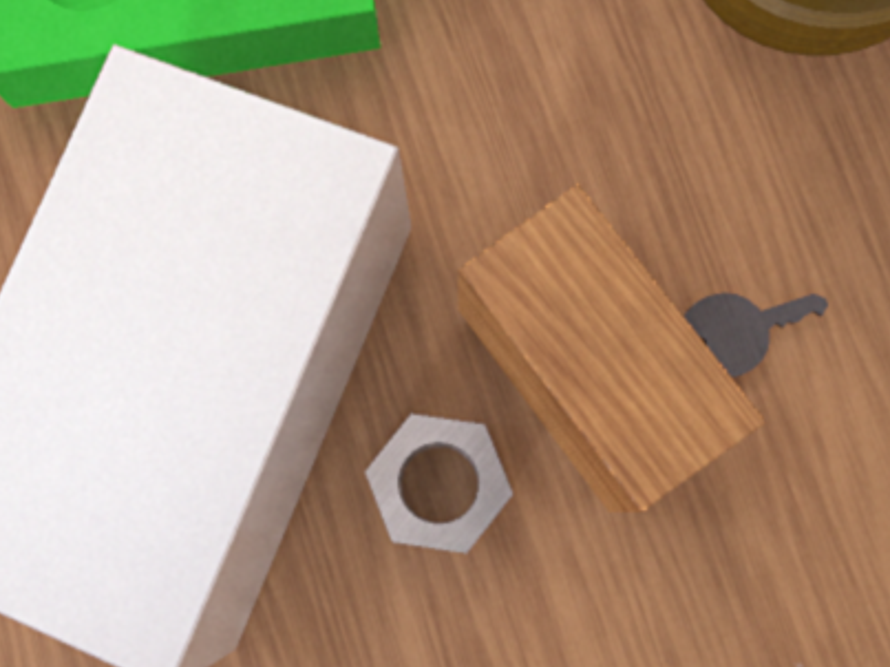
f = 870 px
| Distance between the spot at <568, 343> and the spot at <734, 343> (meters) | 0.08 |
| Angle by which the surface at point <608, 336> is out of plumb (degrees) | 90 |
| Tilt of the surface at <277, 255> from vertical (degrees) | 90 |
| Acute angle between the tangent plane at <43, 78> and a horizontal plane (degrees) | 90 |
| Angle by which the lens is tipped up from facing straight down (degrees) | 12 |
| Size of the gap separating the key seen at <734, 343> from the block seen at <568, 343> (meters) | 0.01 |
